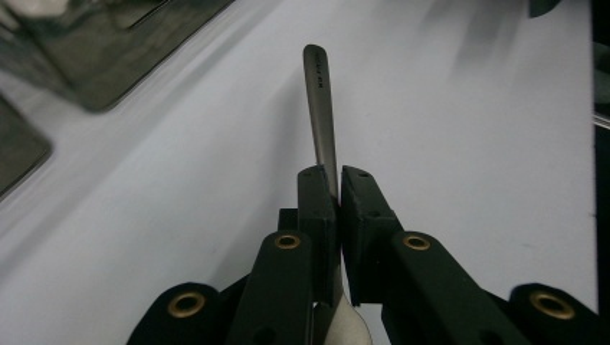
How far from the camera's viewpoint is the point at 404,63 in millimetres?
213

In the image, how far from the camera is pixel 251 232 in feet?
0.48

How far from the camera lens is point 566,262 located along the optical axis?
0.15 m

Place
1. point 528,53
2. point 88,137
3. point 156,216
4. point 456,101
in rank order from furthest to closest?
point 528,53 > point 456,101 > point 88,137 > point 156,216

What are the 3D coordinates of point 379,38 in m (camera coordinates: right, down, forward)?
(0.055, -0.097, 0.225)

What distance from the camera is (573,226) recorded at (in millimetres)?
158

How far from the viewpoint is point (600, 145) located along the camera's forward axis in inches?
10.85

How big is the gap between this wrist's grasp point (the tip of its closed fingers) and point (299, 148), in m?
0.06

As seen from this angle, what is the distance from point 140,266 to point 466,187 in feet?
0.54

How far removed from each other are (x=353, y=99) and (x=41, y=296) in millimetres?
180

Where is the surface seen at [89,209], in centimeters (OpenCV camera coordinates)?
(-10.1, 1.8, 14.6)

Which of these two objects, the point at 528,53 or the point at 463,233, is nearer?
the point at 463,233

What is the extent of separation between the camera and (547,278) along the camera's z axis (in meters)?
0.14

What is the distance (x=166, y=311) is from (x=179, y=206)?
0.10 meters

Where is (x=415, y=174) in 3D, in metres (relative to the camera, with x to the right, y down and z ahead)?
(0.060, 0.002, 0.168)

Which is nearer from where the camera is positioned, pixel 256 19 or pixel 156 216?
pixel 156 216

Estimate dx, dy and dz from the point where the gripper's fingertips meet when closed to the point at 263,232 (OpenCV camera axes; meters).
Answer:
(-0.029, 0.022, 0.033)

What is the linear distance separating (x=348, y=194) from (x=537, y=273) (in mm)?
119

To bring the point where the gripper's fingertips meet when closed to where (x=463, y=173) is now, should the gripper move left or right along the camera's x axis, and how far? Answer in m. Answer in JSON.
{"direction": "right", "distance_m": 0.077}

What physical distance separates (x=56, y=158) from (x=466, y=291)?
18.9cm

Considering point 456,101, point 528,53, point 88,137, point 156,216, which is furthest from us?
point 528,53

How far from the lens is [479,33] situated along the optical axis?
23.6 cm

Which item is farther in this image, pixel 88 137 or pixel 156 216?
pixel 88 137

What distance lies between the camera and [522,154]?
17.9 cm

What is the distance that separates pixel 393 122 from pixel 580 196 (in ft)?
0.35

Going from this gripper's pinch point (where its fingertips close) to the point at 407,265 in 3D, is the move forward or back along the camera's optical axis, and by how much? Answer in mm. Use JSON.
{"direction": "back", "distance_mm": 51}

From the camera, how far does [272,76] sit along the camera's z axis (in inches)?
7.82
